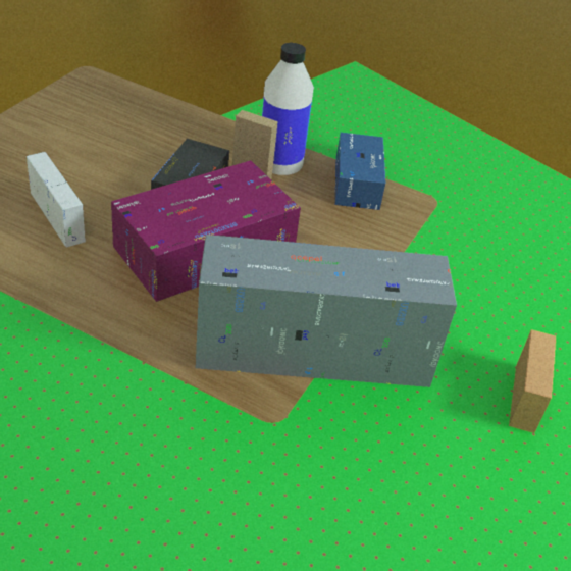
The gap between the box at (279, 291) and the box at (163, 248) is 46 millimeters.
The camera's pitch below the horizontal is 42 degrees.
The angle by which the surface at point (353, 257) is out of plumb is 90 degrees.
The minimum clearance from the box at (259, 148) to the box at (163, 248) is 34 millimeters.
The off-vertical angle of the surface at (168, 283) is 0 degrees.
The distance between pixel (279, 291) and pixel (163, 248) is 165 millimeters.
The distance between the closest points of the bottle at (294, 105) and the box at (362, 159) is 44 millimeters.
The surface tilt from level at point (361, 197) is 90 degrees.
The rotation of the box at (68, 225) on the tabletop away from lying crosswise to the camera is 58 degrees.
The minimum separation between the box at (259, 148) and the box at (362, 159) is 83 millimeters.
